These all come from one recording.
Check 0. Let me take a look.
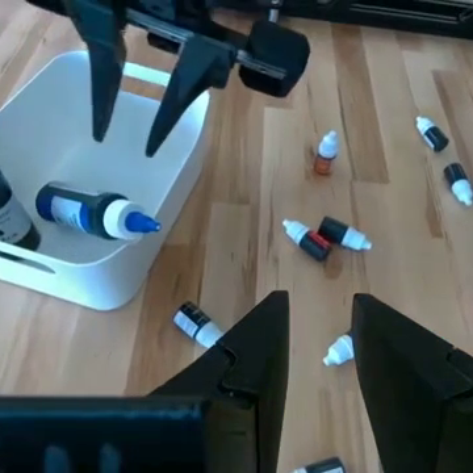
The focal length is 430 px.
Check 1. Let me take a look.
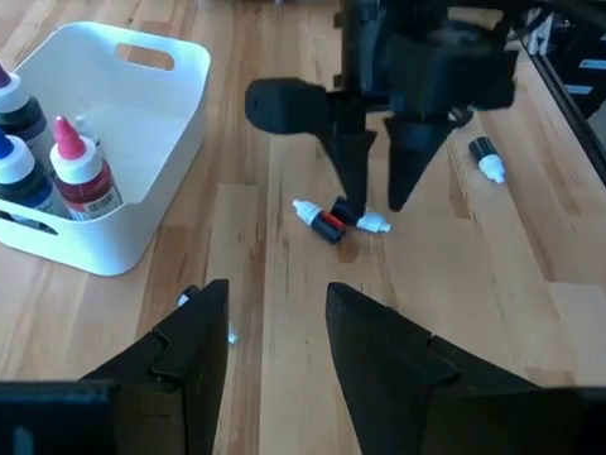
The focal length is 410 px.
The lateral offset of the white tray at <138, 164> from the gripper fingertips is 11.2cm left.
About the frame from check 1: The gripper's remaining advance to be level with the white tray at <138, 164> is 28.0cm.
